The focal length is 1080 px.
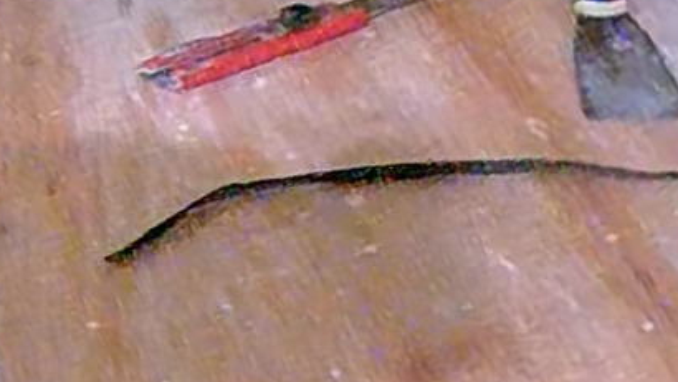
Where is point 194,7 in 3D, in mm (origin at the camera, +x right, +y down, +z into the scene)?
(-86, -108, 639)

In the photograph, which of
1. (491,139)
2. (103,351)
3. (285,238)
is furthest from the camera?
(491,139)

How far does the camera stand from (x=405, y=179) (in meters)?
0.558

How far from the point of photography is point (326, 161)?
562 millimetres

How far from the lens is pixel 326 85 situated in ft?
1.969

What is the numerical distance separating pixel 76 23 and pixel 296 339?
0.256 metres

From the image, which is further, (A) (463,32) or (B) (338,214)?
(A) (463,32)

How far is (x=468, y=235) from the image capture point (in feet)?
1.761

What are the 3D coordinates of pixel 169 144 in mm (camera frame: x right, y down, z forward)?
(-90, -24, 567)

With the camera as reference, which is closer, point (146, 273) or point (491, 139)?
point (146, 273)

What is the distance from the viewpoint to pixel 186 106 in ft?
1.929

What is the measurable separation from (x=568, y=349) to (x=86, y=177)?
253 mm

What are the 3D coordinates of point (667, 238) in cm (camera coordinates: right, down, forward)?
(16.1, 2.4, 54.3)

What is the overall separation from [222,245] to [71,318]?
0.263 ft

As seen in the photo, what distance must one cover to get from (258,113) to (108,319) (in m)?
0.153

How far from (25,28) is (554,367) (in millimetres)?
359

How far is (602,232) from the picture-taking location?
546 mm

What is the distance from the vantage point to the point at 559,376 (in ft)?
1.589

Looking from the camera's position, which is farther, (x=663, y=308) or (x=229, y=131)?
(x=229, y=131)

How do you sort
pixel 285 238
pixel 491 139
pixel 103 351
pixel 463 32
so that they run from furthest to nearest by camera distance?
pixel 463 32 > pixel 491 139 > pixel 285 238 > pixel 103 351

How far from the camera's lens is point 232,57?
0.612 metres

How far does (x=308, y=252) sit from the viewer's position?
0.521m

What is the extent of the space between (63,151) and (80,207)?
0.041m
